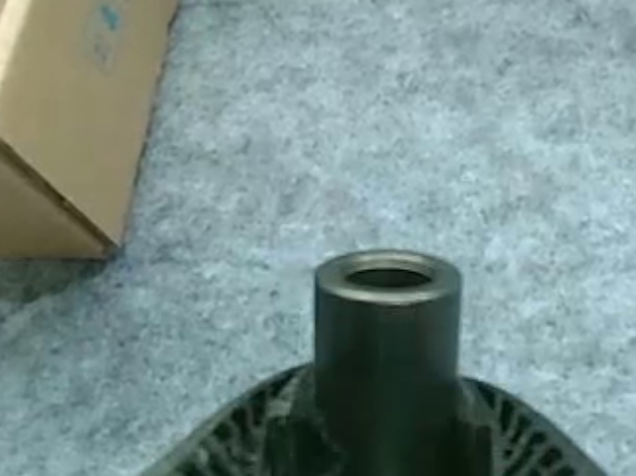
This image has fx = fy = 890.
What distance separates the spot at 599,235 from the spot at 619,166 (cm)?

About 1.7 cm, straight-line.

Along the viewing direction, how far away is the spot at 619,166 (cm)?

That's 18.6 cm.

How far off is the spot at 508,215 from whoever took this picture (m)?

I'd estimate 0.189 m.

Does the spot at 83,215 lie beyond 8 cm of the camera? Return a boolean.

true

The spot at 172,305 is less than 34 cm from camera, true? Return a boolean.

true

